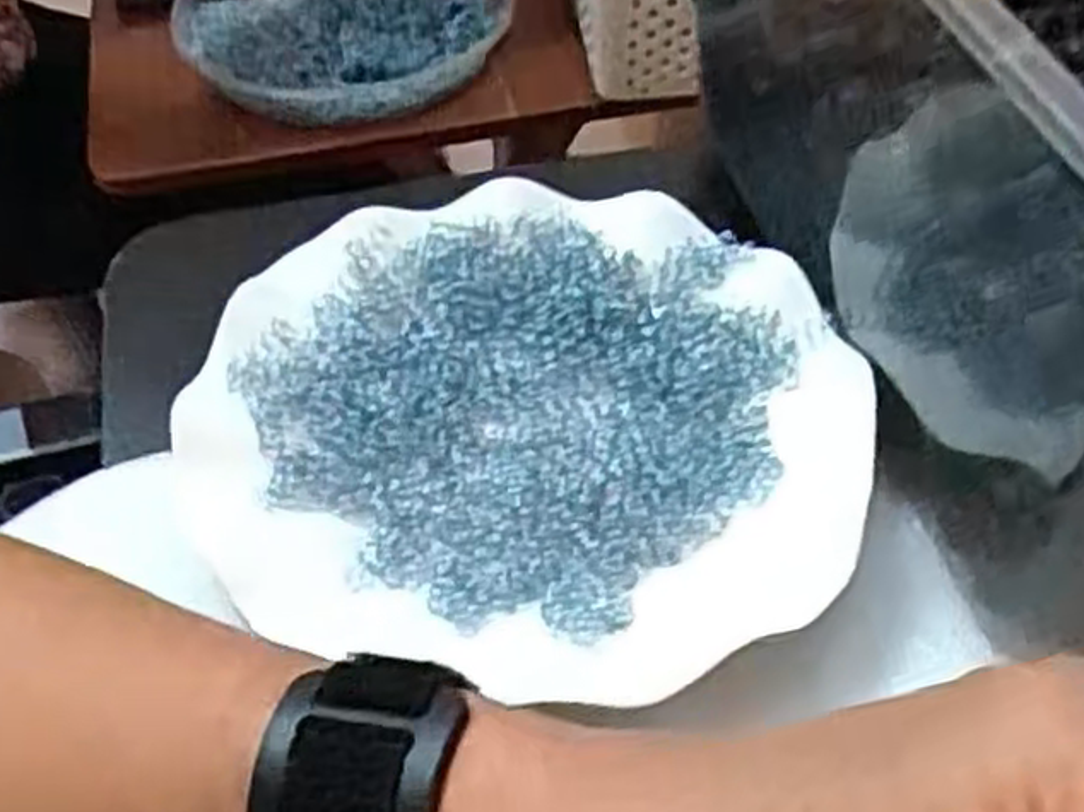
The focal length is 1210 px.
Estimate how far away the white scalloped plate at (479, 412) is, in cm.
34.0
